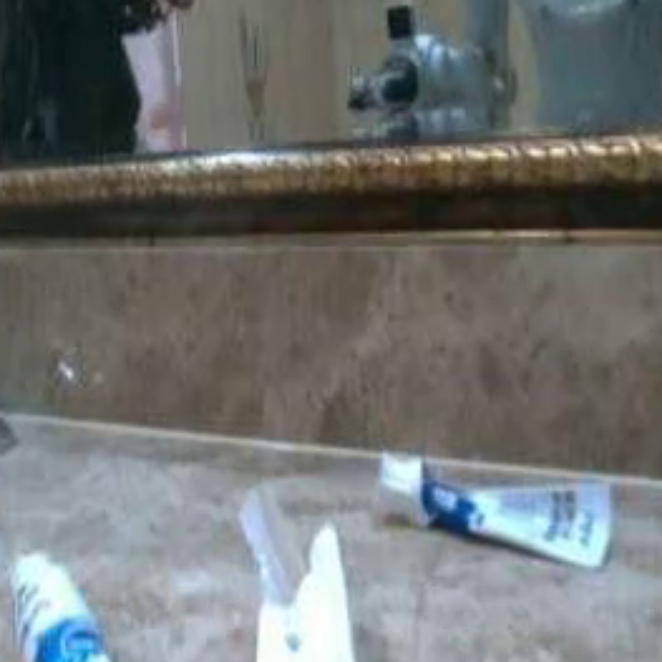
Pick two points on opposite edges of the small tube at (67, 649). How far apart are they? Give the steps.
Actual size ≈ 3.8 cm
Edge pixels: (24, 660), (105, 640)
Size in pixels = sqrt((105 - 24)^2 + (660 - 640)^2) = 83 px
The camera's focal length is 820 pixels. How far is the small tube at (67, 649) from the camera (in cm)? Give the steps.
Depth = focal length * actual size / size in pixels = 820 * 3.8 / 83 = 37.5 cm
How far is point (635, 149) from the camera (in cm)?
49.8
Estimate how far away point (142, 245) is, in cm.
66.7
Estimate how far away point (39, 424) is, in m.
0.73
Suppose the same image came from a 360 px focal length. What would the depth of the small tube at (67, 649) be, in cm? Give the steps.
Depth = focal length * actual size / size in pixels = 360 * 3.8 / 83 = 16.5 cm
